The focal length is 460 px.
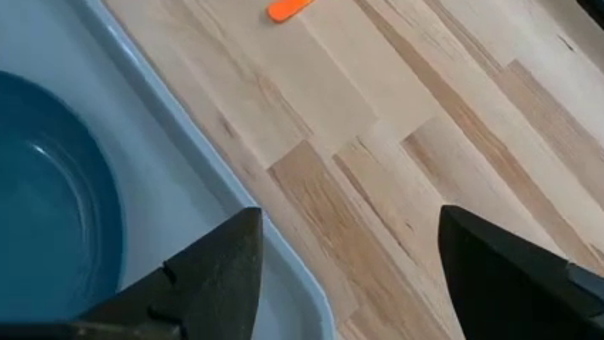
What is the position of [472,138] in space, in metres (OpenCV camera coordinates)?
(0.128, -0.024, 0.343)

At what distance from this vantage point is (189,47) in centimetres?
35.6

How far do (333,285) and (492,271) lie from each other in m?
0.259

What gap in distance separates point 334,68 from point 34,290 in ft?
0.875

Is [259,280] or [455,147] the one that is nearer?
[259,280]

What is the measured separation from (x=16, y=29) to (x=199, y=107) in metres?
0.159

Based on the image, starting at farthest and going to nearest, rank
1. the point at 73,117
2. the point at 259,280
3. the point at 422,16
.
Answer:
1. the point at 422,16
2. the point at 73,117
3. the point at 259,280

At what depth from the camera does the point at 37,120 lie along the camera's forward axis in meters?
0.335

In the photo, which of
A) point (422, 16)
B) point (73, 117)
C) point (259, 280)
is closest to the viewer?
point (259, 280)

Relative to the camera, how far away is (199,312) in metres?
0.064

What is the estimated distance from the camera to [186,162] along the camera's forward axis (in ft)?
1.126

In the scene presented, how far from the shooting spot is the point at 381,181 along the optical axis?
34.0 cm

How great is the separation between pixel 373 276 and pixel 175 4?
0.256m

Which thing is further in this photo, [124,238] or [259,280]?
[124,238]

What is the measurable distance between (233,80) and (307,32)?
0.069 metres

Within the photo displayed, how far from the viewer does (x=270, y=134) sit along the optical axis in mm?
346

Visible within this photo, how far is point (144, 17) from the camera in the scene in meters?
0.359

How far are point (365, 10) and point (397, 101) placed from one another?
7.7 centimetres

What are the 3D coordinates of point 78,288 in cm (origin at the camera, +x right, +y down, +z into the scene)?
(-15.5, 8.2, 32.8)

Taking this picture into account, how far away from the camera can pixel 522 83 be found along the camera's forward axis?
347 mm

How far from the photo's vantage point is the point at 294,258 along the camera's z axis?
0.321m

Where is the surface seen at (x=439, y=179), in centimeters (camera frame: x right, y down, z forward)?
(10.2, 0.7, 34.0)
